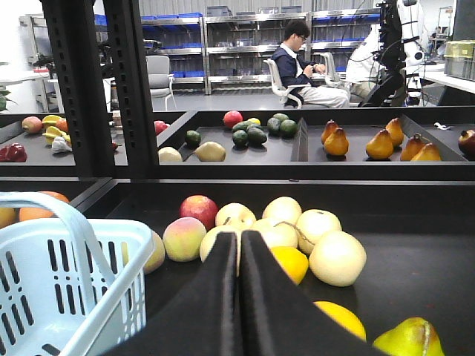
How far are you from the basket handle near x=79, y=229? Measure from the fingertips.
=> The basket handle near x=79, y=229 is 212mm away.
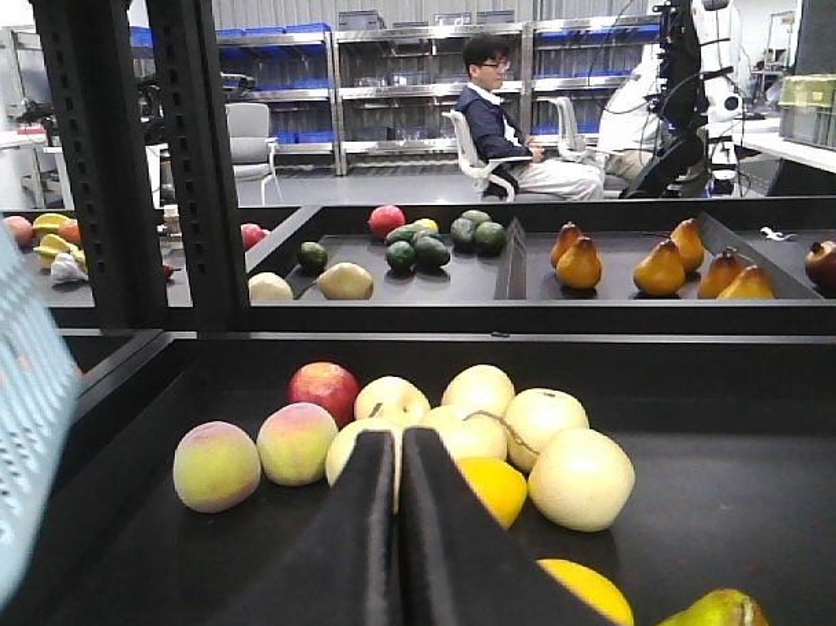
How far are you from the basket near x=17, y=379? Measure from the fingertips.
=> The basket near x=17, y=379 is 312mm away.
